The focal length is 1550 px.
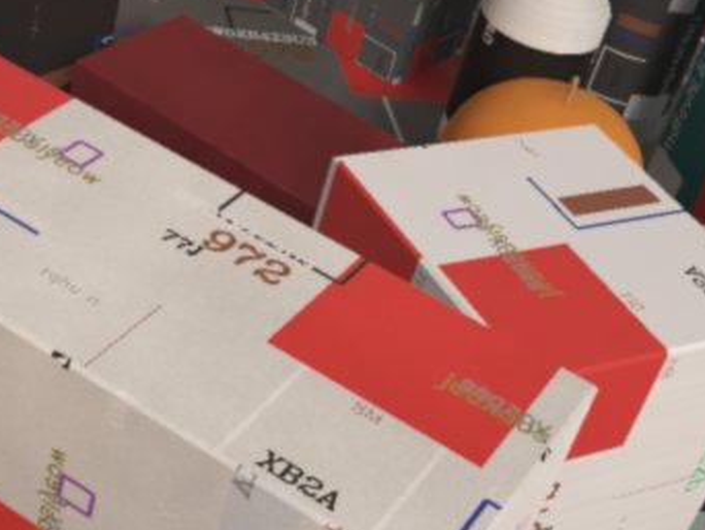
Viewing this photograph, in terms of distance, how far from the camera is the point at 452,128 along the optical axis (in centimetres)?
60.9

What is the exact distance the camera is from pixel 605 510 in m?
0.326

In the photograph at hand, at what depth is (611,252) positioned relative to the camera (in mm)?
318

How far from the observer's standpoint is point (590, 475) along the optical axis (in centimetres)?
31.3

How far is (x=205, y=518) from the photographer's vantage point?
230 millimetres

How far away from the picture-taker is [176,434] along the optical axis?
0.225m

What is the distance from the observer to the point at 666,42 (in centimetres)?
71.0

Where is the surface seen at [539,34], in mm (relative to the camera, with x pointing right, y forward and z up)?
(77, 644, 95)

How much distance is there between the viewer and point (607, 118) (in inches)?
23.71

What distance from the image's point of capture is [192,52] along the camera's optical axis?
65.4 centimetres
